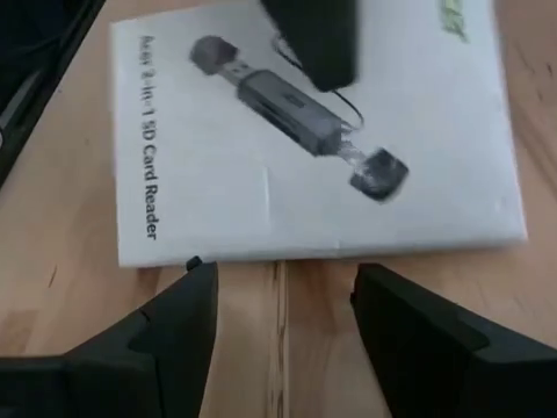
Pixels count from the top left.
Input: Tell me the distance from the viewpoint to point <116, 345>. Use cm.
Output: approx. 5.9 centimetres
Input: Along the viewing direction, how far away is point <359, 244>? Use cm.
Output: approx. 11.7 centimetres
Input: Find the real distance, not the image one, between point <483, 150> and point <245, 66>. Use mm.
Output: approx. 80 millimetres
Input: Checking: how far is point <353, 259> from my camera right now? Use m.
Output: approx. 0.125 metres
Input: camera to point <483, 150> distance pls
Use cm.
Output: approx. 11.7 centimetres
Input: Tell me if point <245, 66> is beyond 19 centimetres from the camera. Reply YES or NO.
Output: NO
